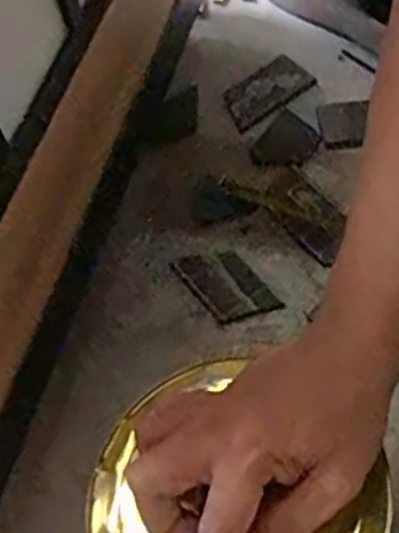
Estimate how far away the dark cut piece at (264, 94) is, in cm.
87.3
